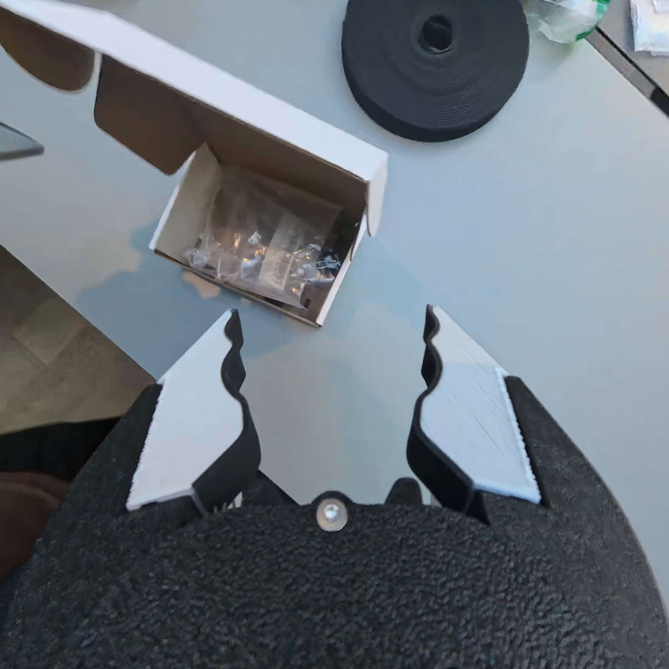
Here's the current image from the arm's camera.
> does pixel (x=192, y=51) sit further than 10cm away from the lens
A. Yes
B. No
A
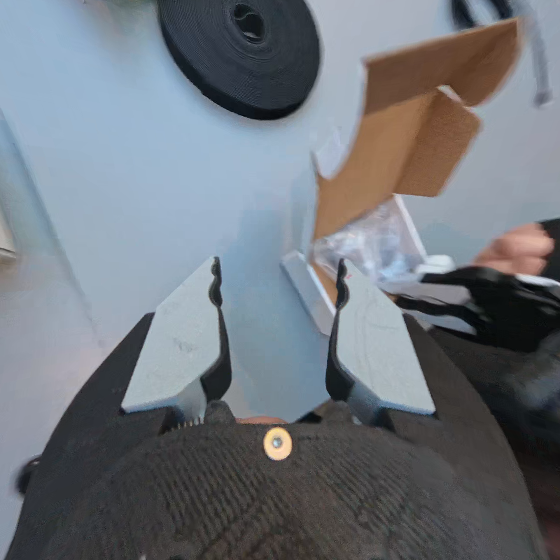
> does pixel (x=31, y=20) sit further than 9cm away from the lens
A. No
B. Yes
B
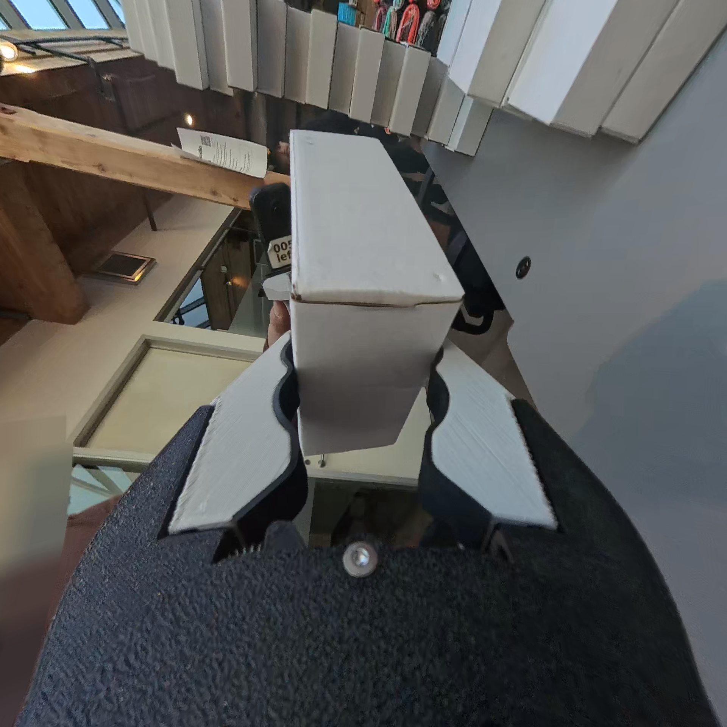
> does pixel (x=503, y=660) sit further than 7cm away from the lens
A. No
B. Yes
A
